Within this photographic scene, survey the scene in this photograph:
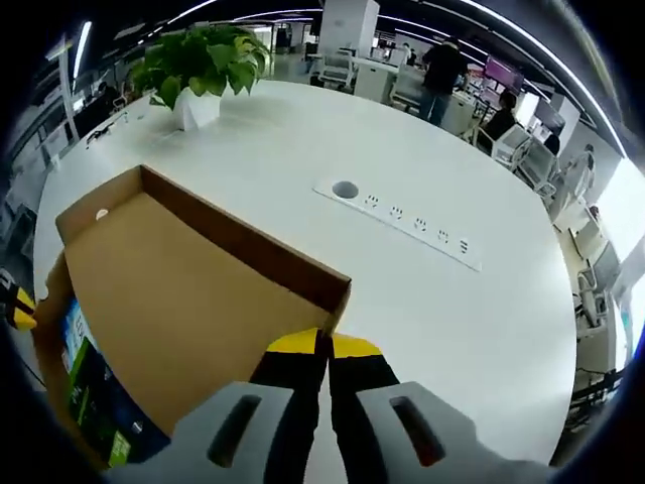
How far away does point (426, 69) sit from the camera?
163.1cm

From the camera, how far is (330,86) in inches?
103.19

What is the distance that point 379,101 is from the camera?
2325 millimetres

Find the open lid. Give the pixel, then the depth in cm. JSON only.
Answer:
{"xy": [191, 303], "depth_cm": 14.9}

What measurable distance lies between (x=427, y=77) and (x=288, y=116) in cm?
230.4

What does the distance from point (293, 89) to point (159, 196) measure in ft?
2.453

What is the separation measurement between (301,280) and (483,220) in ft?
1.280

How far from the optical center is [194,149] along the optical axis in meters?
0.373

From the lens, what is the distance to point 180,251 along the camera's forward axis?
0.176 meters

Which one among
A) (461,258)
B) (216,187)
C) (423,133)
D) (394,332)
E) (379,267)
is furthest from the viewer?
(423,133)

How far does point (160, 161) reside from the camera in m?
0.343

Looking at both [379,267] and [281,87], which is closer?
[379,267]

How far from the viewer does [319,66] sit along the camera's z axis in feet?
7.665

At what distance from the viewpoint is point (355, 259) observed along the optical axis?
0.253 m

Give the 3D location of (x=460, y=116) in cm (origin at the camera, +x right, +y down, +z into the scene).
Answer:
(168.9, -150.5, 189.6)

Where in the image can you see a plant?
(201, 61)

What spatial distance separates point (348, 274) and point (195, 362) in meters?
0.182

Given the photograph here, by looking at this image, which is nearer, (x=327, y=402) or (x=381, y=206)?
(x=327, y=402)

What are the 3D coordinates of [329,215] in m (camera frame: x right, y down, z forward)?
(0.008, -0.032, 0.292)
